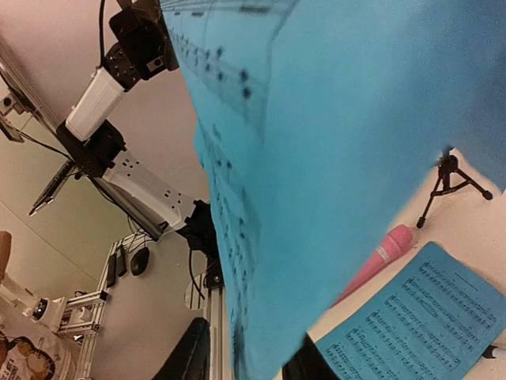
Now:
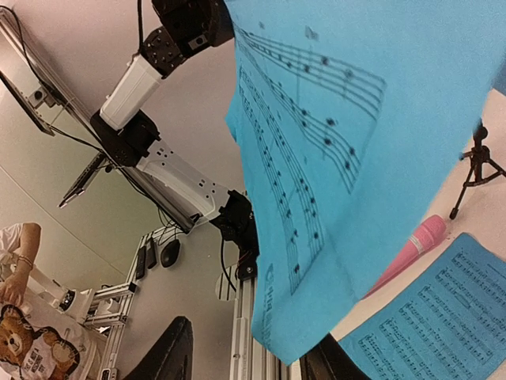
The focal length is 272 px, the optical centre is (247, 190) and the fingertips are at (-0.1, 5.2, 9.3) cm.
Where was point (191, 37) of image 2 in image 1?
[149, 59]
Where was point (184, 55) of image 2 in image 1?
[142, 77]
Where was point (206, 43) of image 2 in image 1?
[163, 65]
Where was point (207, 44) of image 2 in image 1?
[164, 67]
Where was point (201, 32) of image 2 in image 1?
[158, 55]
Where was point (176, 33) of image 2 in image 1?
[134, 55]
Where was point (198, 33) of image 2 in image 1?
[155, 56]
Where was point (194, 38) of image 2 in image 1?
[152, 60]
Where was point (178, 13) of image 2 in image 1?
[135, 36]
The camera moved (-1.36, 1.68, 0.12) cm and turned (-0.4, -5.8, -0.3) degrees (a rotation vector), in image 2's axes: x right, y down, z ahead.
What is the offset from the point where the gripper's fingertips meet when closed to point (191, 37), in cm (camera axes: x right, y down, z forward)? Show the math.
Same point in image 1: (149, 59)
Lens distortion: too large to triangulate
Depth: about 21.4 cm
Right of the camera: about -5.0 cm
Down from the camera: about -13.7 cm
From the fingertips = (right, down, depth) - fingertips = (-5.0, -13.7, 21.4) - (-0.1, 5.2, 9.3) = (-4.9, -18.9, 12.1) cm
Would the fingertips close on that exact spot? no
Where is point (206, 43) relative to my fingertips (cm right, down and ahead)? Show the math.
Same point in image 1: (163, 65)
Lens distortion: too large to triangulate
Depth: about 21.7 cm
Right of the camera: about -3.6 cm
Down from the camera: about -13.1 cm
From the fingertips = (right, down, depth) - fingertips = (-3.6, -13.1, 21.7) - (-0.1, 5.2, 9.3) = (-3.5, -18.3, 12.4) cm
Would the fingertips close on that exact spot? no
